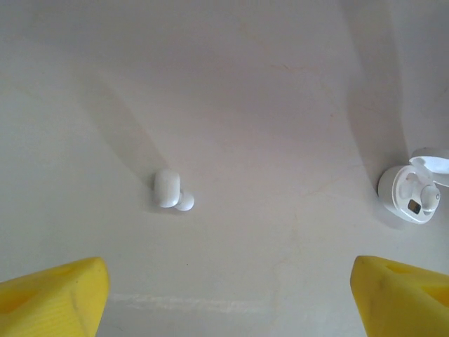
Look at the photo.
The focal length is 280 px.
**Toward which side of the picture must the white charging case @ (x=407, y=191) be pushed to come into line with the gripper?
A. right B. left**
B. left

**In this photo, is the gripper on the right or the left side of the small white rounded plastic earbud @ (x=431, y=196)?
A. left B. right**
A. left

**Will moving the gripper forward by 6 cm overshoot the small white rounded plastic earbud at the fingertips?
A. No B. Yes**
A. No

